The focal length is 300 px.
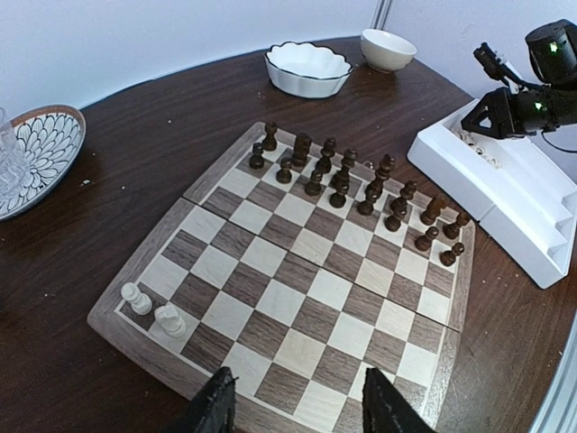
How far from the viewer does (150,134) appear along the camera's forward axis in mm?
353

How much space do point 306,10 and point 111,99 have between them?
1.456 ft

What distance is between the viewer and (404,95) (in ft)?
1.66

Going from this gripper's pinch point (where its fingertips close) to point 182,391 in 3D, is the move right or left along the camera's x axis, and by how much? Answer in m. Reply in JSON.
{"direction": "left", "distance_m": 0.082}

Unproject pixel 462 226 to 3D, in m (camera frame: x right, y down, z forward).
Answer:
(0.185, 0.002, 0.306)

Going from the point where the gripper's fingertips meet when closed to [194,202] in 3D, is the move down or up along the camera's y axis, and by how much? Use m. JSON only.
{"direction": "up", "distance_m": 0.074}

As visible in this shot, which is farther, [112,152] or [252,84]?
[252,84]

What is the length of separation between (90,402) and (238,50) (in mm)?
609

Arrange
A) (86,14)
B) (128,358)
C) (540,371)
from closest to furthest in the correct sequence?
(128,358) < (540,371) < (86,14)

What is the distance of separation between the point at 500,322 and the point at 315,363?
22.0 centimetres

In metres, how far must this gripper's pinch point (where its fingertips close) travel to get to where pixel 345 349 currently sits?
0.14

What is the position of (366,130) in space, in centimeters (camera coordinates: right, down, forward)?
(10.0, -13.7, 41.7)

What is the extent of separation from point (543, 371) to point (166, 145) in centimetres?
52.8

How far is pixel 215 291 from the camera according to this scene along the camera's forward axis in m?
0.23

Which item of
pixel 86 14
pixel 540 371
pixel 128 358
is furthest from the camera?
pixel 86 14

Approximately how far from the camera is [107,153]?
327 millimetres

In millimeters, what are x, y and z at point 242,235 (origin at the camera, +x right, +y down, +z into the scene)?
(-47, 9, 259)

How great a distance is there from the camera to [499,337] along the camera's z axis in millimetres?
260

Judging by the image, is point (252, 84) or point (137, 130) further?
point (252, 84)

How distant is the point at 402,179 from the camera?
368mm

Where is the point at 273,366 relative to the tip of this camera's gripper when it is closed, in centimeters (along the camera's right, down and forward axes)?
(-1.8, 4.9, 10.9)

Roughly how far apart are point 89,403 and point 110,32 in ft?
1.60

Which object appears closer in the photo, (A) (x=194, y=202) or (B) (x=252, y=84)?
(A) (x=194, y=202)

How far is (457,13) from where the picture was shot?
540mm

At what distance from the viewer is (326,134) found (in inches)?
15.60

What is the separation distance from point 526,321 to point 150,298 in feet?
1.29

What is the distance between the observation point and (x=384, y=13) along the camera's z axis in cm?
67.5
